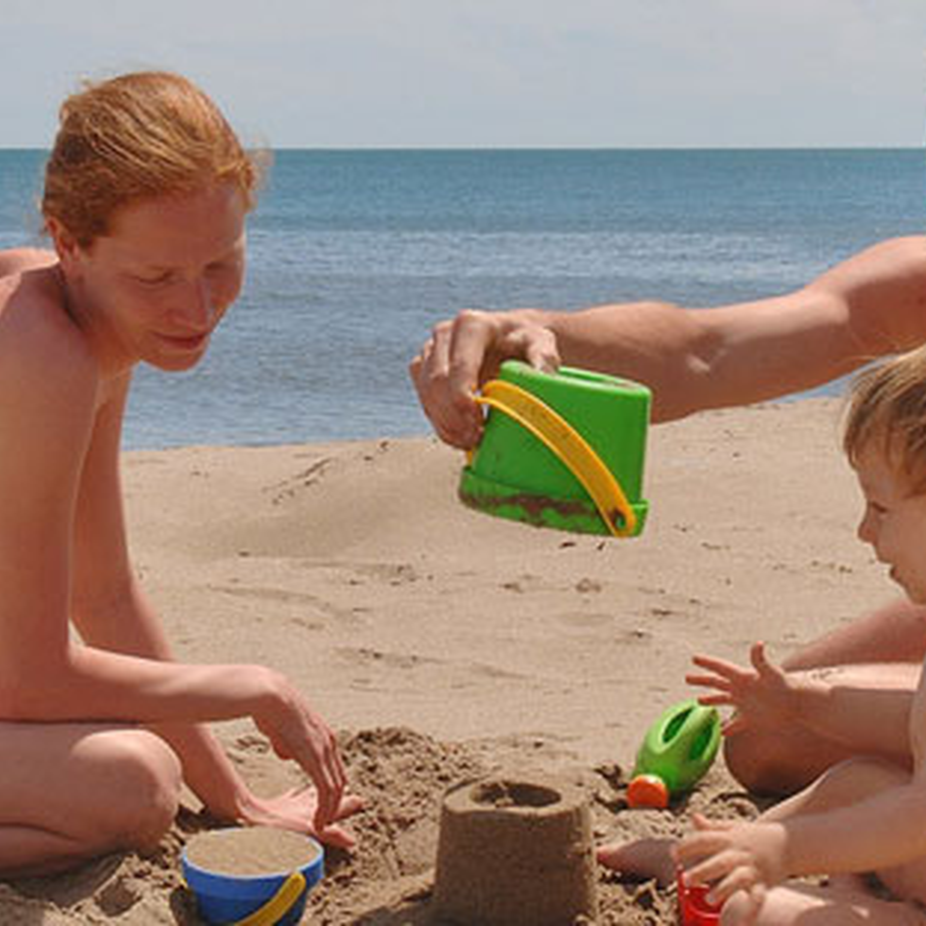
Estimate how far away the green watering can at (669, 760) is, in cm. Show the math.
Endpoints: (697, 699), (654, 809)
Real span ≈ 24.0 cm
Apparent span = √((697 − 654)² + (809 − 699)²) = 118 px
Focal length ≈ 1810 px
Depth = focal length × real span ÷ apparent span = 1810 × 24.0 ÷ 118 = 368.1 cm
